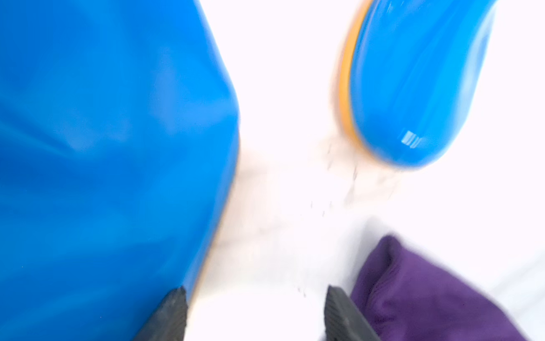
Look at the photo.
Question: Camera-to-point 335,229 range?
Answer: 0.175 meters.

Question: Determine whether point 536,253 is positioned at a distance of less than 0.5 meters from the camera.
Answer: Yep.

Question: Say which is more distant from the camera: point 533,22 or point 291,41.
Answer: Point 533,22.

